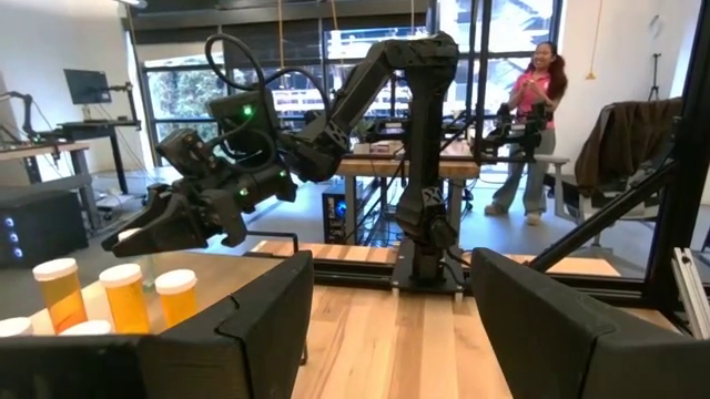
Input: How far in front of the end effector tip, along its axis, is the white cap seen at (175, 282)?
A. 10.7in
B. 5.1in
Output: B
